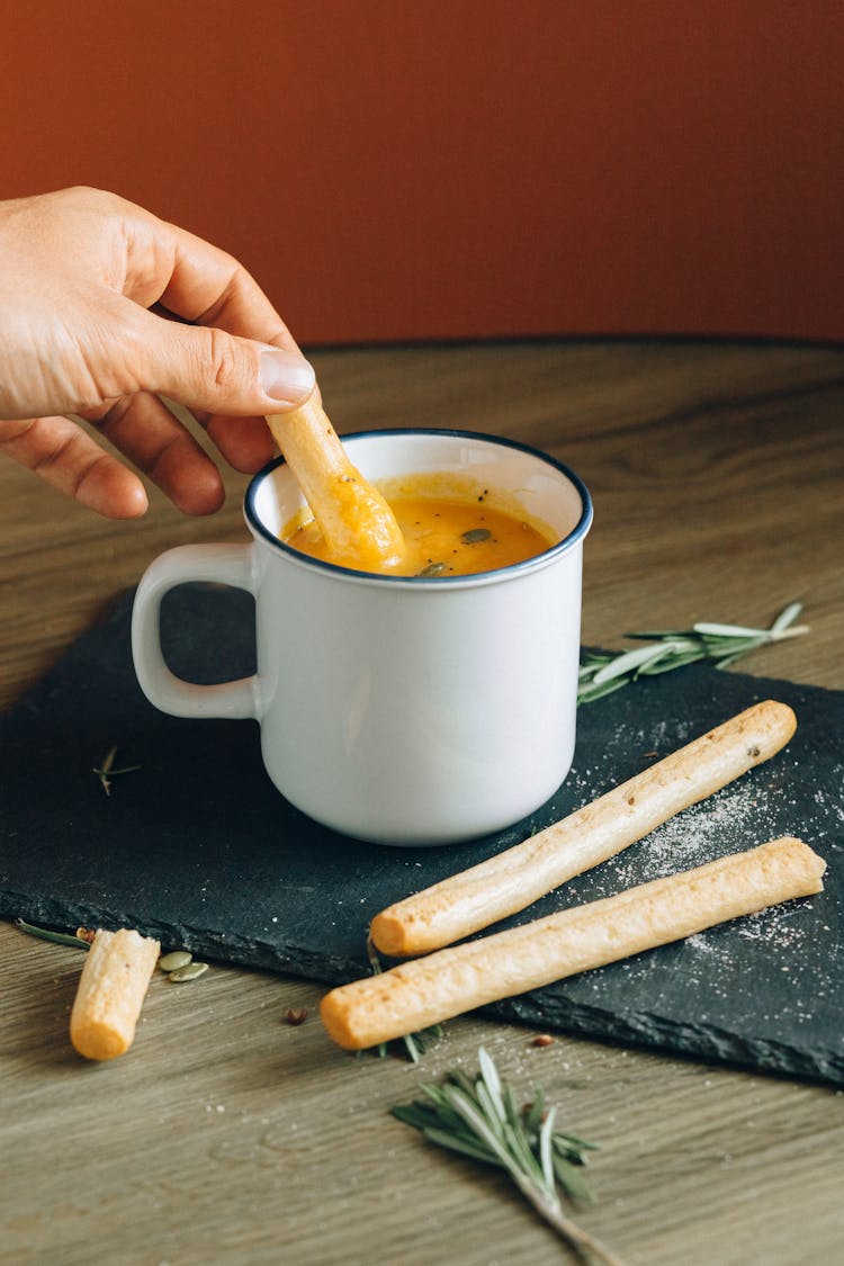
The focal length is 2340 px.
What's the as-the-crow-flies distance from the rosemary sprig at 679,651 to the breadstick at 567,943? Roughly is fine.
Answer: 16 centimetres.
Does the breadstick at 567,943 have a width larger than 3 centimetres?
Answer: No.
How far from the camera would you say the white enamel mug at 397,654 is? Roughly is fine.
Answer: 57 centimetres.
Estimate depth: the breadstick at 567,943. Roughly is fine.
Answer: 55 centimetres.
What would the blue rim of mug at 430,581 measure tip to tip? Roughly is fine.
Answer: 8 centimetres.
